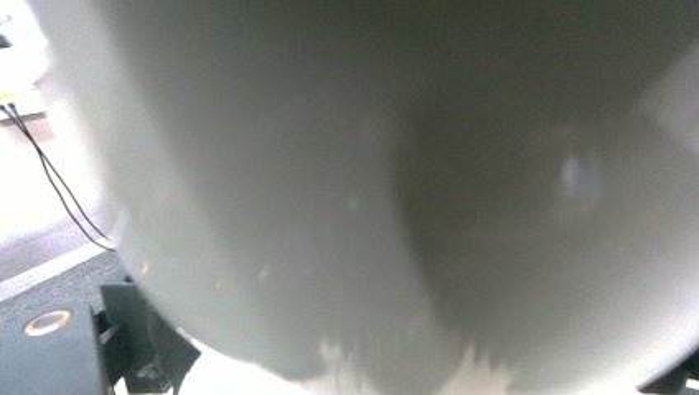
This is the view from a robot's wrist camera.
I want to know how far the surface at (46, 293) is from the surface at (9, 181).
=> 0.41 m.
what is distance between the surface at (65, 259) and the surface at (17, 135)
=> 0.53 m.
Looking at this photo, what's the depth of the surface at (50, 250)?
=> 1.38 m.
